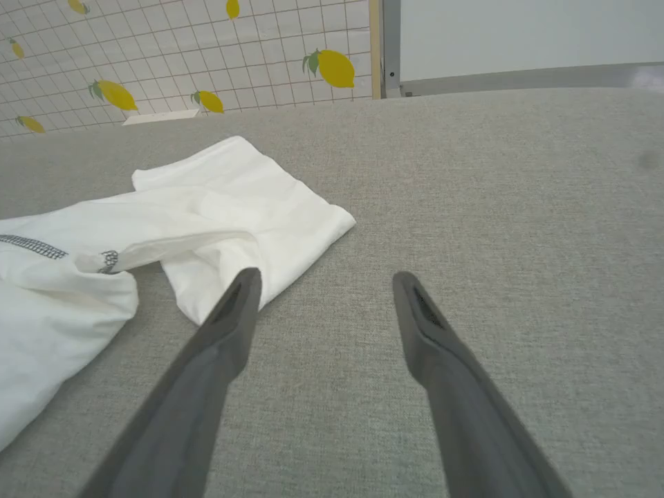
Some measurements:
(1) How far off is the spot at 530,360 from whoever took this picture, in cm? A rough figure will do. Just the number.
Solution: 16
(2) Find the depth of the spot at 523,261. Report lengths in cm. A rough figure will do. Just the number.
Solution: 19
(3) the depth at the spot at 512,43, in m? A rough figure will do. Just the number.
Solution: 0.90
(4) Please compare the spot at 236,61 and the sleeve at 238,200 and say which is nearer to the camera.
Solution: sleeve at 238,200
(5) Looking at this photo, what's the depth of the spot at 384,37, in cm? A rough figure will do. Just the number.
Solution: 88
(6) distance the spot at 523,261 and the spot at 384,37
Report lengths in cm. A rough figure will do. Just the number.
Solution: 88
